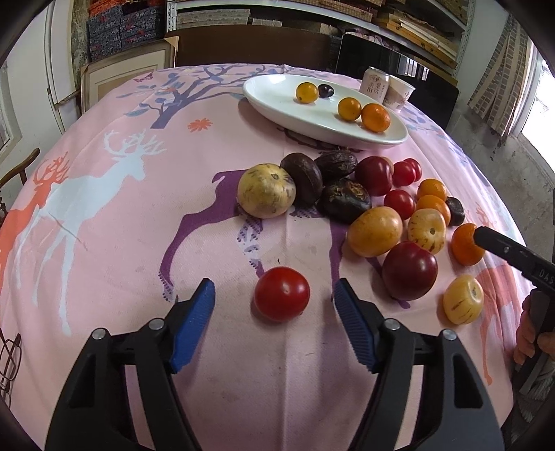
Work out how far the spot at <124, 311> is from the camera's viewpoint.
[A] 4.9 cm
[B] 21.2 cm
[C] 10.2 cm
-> C
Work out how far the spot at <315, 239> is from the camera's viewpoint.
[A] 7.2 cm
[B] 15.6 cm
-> B
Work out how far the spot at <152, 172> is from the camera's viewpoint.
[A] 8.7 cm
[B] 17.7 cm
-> B
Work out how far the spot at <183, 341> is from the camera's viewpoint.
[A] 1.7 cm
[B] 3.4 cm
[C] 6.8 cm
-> C
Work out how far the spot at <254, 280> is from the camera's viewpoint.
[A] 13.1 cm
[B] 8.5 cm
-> A
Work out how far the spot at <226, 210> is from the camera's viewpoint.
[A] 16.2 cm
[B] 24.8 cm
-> A
